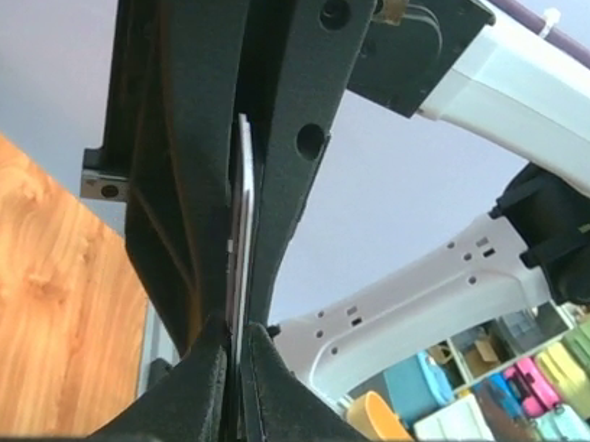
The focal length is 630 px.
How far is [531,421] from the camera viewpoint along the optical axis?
4.00 meters

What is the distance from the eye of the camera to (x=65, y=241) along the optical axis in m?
0.60

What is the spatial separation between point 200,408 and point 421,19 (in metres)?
0.20

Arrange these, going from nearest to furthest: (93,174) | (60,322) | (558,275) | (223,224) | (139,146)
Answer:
(223,224) < (139,146) < (93,174) < (558,275) < (60,322)

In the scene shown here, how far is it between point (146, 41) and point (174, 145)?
1.32 inches

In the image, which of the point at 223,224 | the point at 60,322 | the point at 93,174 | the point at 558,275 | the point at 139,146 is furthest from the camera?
the point at 60,322

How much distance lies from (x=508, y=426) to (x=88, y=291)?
12.501 feet

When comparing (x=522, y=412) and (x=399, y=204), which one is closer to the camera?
(x=399, y=204)

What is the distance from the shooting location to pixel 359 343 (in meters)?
0.46

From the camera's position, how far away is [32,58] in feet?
2.09

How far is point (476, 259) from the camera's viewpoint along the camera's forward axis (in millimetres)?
448

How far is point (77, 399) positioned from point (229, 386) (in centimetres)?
42.4

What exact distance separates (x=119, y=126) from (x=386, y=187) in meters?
0.61

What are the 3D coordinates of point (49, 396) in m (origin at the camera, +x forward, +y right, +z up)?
(0.457, -0.187, -0.134)

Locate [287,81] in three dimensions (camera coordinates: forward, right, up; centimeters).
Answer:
(16.2, -0.2, 3.6)

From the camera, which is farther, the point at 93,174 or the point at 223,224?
the point at 93,174

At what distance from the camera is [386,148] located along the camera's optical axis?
754mm

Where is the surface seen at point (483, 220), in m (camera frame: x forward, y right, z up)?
(0.464, 0.135, 0.000)

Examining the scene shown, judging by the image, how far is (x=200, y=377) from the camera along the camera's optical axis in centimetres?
10.1

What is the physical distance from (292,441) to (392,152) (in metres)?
0.70

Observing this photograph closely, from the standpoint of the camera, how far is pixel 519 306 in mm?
443

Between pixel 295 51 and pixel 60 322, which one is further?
pixel 60 322

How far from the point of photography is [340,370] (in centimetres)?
47.4
